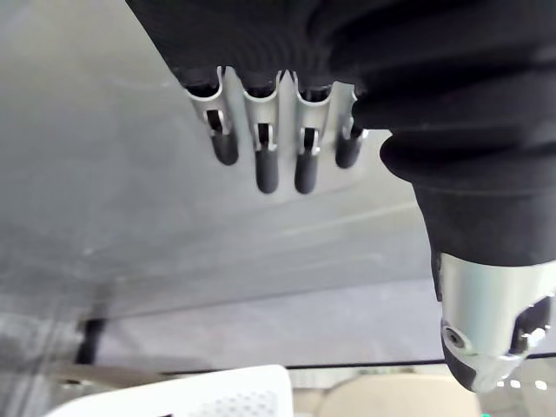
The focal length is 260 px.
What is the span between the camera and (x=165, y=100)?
0.118 metres

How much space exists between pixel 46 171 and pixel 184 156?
84mm

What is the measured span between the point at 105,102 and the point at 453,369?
0.181 m

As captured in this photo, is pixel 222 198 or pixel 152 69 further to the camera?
pixel 222 198

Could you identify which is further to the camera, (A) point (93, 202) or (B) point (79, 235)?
(B) point (79, 235)

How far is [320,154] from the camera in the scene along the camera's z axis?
158 millimetres

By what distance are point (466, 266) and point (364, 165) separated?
0.106 meters

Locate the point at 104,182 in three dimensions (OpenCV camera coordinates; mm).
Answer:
(-114, -21, 165)

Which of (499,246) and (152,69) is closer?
(499,246)

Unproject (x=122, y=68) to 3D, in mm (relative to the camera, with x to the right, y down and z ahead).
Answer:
(-65, -59, 105)

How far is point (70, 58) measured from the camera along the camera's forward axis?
10.0cm

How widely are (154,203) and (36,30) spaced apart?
0.376 feet

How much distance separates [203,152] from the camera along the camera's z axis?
0.483 ft

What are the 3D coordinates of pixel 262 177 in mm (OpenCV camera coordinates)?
(-14, -23, 162)

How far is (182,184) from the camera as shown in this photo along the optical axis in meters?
0.175

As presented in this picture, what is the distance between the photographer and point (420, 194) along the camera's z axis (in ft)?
0.213

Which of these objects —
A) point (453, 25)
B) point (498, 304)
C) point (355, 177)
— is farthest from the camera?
point (355, 177)

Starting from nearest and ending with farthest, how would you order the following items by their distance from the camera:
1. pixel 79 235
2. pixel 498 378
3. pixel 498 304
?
1. pixel 498 304
2. pixel 498 378
3. pixel 79 235

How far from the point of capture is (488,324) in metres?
0.069

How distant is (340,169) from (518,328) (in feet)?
0.375

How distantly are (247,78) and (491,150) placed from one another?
6.9cm

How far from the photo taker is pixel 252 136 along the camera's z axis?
0.519ft

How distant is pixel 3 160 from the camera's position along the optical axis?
5.64 inches
